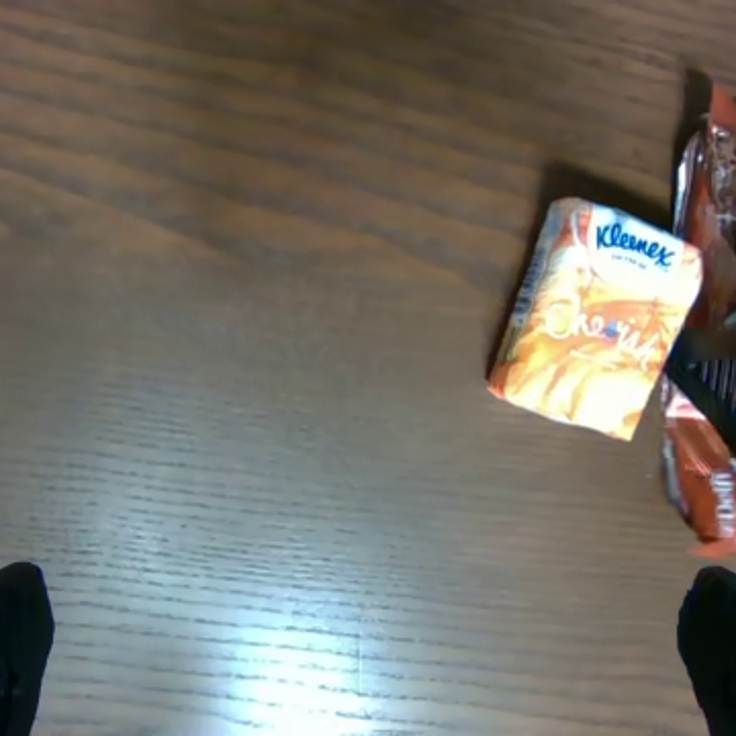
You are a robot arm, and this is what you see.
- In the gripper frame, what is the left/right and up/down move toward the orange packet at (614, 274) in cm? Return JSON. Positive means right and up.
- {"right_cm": 8.6, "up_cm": 0.1}
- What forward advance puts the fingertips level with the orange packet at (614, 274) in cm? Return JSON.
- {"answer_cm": 14.7}
